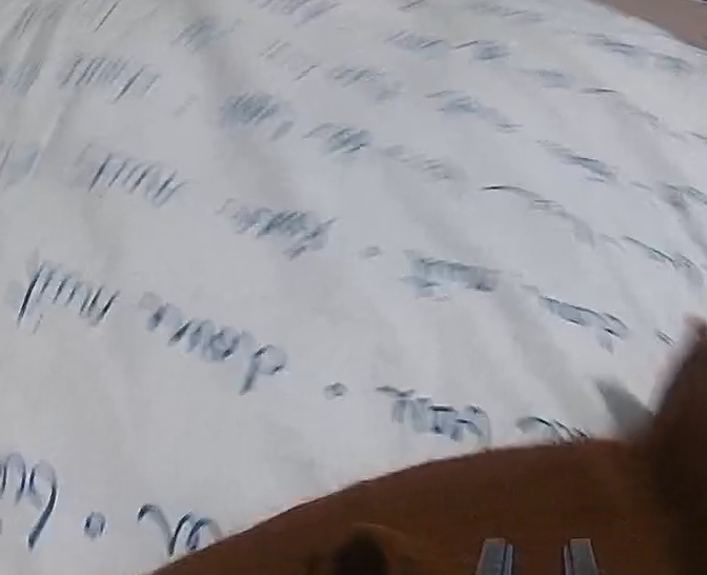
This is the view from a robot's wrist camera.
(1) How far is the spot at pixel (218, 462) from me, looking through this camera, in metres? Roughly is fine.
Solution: Around 0.22 metres.
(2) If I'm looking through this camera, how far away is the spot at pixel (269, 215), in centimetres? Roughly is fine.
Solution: The camera is 30 centimetres from the spot at pixel (269, 215).
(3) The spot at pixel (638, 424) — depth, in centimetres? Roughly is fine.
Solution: 26 centimetres from the camera.
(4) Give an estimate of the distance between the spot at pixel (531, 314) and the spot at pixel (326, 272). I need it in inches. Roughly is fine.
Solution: I get 3 inches.
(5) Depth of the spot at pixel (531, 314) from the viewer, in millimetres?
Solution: Estimated at 292 millimetres.
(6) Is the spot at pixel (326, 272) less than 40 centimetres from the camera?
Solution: yes
